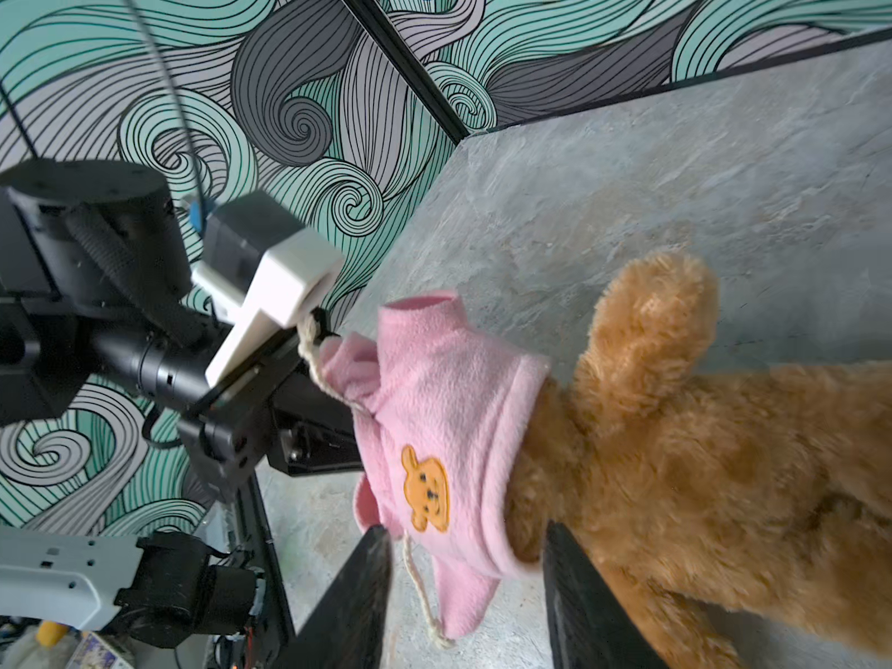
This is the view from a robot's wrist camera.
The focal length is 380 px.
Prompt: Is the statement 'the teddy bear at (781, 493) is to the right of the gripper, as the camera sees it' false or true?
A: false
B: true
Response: B: true

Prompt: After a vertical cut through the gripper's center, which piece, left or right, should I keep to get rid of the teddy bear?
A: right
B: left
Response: B: left

